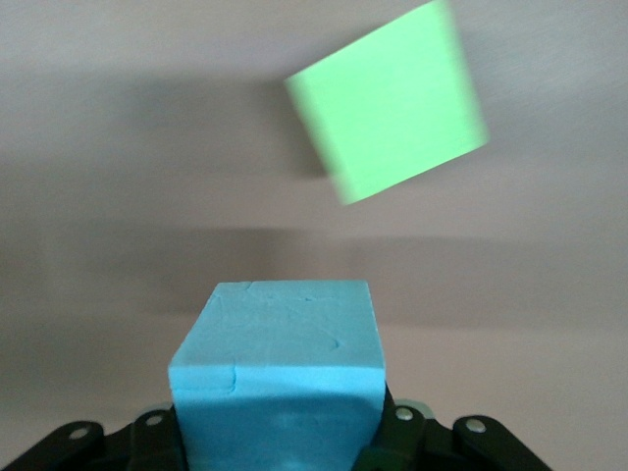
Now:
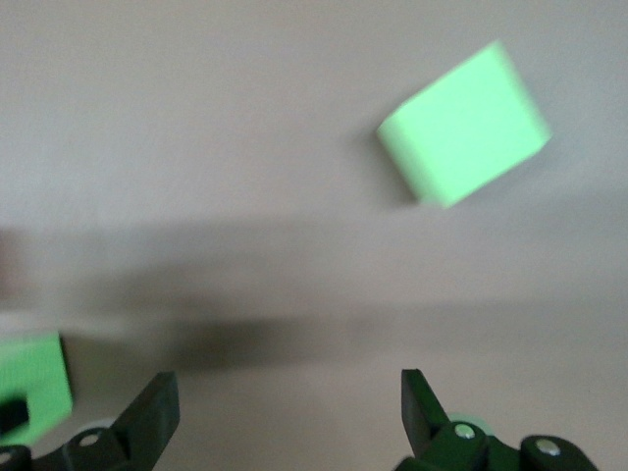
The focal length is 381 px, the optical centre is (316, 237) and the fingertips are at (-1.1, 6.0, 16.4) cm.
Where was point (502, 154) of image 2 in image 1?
[422, 151]
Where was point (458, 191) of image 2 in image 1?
[366, 190]
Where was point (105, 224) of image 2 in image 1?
out of view
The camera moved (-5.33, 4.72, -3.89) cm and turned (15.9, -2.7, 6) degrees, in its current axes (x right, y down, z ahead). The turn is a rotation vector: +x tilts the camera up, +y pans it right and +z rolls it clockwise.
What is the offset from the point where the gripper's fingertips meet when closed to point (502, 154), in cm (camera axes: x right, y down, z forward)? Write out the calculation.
In image 1: (422, 151)
Lens distortion: small
Corrected for the turn = (422, 151) rotated by (-15.9, 2.7, -6) degrees = (435, 246)
Disparity in y = 246 - 154 = 92 px
Pixels from centre = 246 - 237 = 9 px
Depth = (focal length × move down - pixels from centre × move ahead) / disparity = (381 × 4.72 - 9 × (-3.89)) / 92 = (1798.32 - (-35.01)) / 92 = 1833.33 / 92 = 19.9 cm
Right of the camera = (x - centre x) × depth / focal length = (502 - 316) × 19.9 / 381 = 9.7 cm
Down from the camera = (y - centre y) × depth / focal length = (154 - 237) × 19.9 / 381 = -4.3 cm
Offset = (right, down, depth) - fingertips = (9.7, -4.3, 19.9) - (-1.1, 6.0, 16.4) = (10.8, -10.3, 3.5) cm
Between the fingers? no
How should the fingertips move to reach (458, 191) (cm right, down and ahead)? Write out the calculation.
In image 1: (366, 190)
Lens distortion: small
Corrected for the turn = (366, 190) rotated by (-15.9, 2.7, -6) degrees = (385, 290)
Disparity in y = 290 - 191 = 99 px
Pixels from centre = 290 - 237 = 53 px
Depth = (focal length × move down - pixels from centre × move ahead) / disparity = (381 × 4.72 - 53 × (-3.89)) / 99 = (1798.32 - (-206.17)) / 99 = 2004.49 / 99 = 20.2 cm
Right of the camera = (x - centre x) × depth / focal length = (458 - 316) × 20.2 / 381 = 7.5 cm
Down from the camera = (y - centre y) × depth / focal length = (191 - 237) × 20.2 / 381 = -2.4 cm
Offset = (right, down, depth) - fingertips = (7.5, -2.4, 20.2) - (-1.1, 6.0, 16.4) = (8.6, -8.4, 3.8) cm
Between the fingers? no
